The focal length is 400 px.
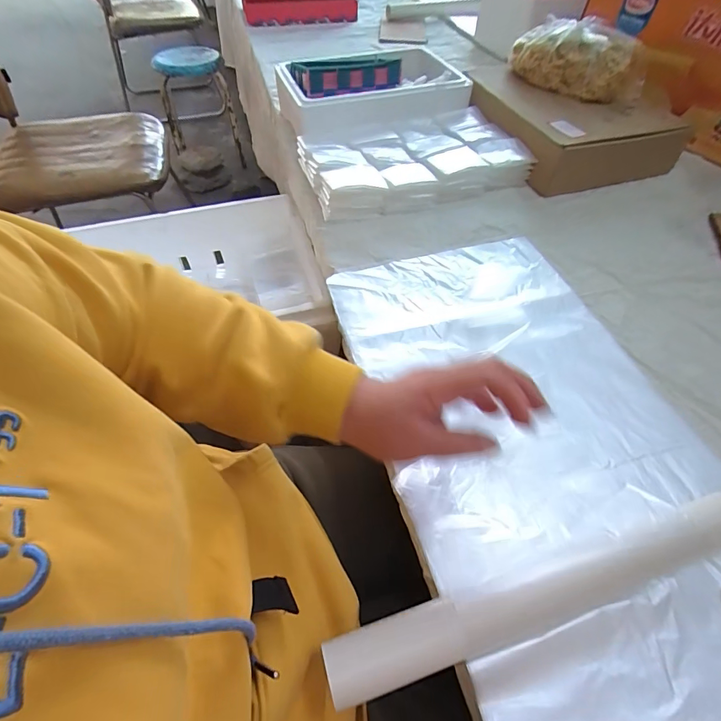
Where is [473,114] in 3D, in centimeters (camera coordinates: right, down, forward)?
(19.9, -43.6, 70.9)

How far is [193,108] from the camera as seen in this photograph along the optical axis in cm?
212.6

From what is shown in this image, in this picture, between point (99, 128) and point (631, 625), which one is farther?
point (99, 128)

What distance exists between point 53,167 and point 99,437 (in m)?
1.162

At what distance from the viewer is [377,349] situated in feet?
1.507

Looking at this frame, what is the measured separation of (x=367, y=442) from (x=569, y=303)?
1.153ft

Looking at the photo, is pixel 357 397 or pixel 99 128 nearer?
pixel 357 397

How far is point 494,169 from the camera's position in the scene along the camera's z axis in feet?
2.031

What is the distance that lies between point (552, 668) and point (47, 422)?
14.18 inches

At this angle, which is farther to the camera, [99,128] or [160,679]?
[99,128]

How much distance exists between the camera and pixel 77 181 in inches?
38.98

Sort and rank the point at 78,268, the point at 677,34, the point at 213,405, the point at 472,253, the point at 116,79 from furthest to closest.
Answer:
the point at 116,79 → the point at 677,34 → the point at 472,253 → the point at 213,405 → the point at 78,268

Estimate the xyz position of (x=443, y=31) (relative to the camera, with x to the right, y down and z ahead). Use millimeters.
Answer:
(225, -894, 1083)

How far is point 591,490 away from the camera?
0.359 metres

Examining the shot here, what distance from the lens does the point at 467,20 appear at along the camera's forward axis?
108.2cm

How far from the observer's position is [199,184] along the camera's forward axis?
5.224 ft

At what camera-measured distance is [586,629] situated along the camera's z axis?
0.311m

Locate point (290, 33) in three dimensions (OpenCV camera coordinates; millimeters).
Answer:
(-194, -899, 1088)

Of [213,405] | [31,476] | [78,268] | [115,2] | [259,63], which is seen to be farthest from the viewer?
[115,2]

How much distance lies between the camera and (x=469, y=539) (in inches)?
12.60

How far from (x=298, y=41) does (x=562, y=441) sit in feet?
3.876

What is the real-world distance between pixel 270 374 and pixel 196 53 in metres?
1.697

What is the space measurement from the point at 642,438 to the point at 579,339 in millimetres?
124
